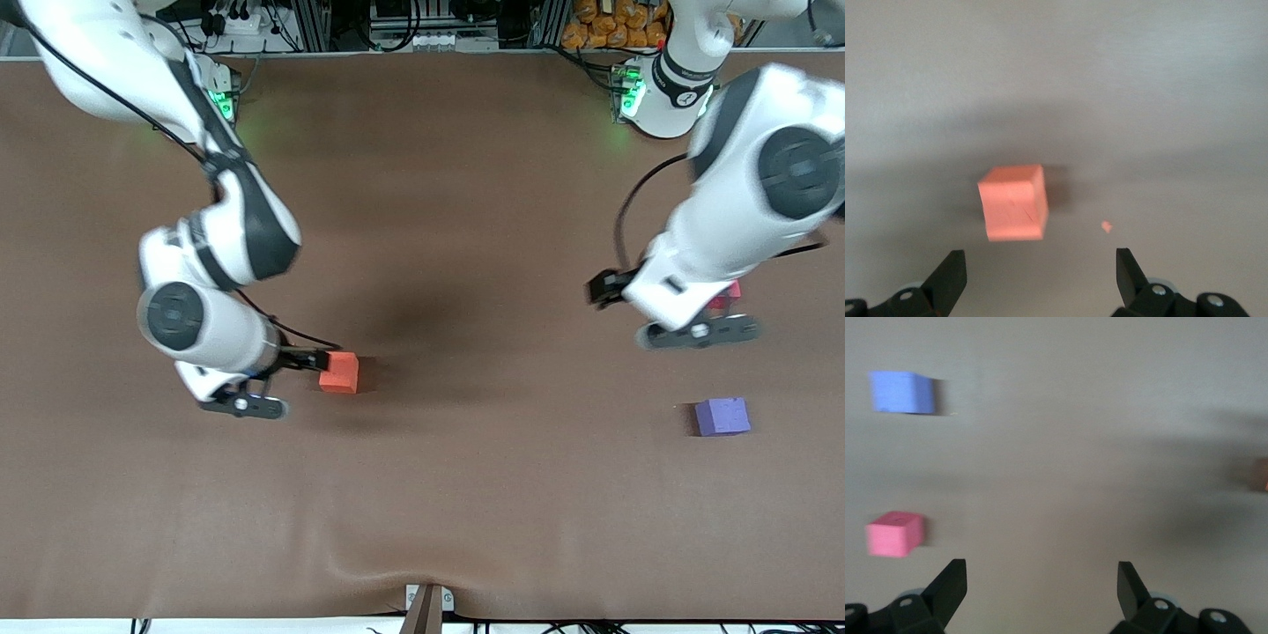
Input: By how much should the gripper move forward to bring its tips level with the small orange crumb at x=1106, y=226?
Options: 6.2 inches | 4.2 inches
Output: 6.2 inches
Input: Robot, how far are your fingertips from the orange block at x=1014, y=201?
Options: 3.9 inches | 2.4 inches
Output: 3.9 inches
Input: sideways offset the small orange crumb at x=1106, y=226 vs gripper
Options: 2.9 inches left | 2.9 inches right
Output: 2.9 inches right
